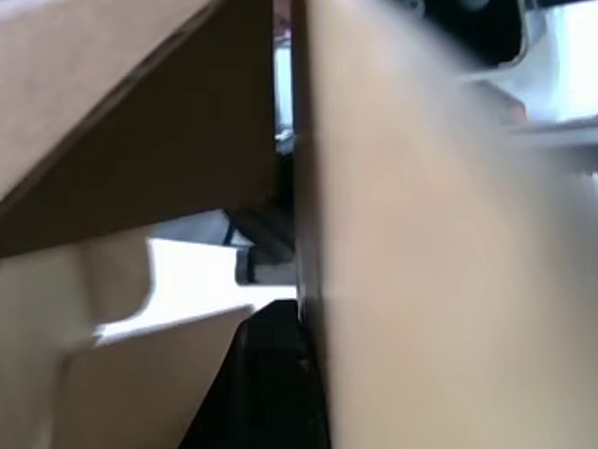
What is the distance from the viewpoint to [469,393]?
0.236 ft

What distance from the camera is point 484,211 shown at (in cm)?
7.3

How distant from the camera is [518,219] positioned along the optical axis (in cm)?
7.3

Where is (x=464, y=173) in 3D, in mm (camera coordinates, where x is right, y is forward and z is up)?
(17, 74, 5)

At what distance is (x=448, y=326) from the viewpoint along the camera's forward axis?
7.4 centimetres

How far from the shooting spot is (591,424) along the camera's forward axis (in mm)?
70

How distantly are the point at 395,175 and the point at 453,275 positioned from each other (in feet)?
0.041

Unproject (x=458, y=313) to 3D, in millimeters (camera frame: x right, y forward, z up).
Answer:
(16, 73, -9)

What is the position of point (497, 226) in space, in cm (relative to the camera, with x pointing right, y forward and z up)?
(1.9, 7.3, 0.0)

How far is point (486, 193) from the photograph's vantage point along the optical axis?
0.242 feet

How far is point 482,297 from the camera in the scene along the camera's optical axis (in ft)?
0.238

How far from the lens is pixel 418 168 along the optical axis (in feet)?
0.250

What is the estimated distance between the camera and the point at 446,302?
7.3cm
